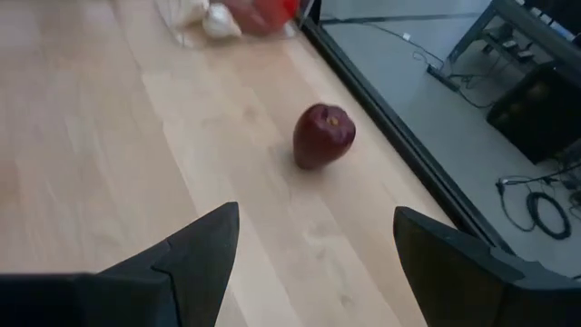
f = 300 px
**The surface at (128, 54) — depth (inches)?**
Roughly 16.1 inches from the viewpoint.

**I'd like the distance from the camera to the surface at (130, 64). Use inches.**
Roughly 15.7 inches.

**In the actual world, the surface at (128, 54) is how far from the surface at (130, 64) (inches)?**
About 0.9 inches apart.

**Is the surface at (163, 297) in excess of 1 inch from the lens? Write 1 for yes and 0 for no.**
1

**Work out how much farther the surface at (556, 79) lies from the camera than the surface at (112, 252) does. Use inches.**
The gap is 59.3 inches.

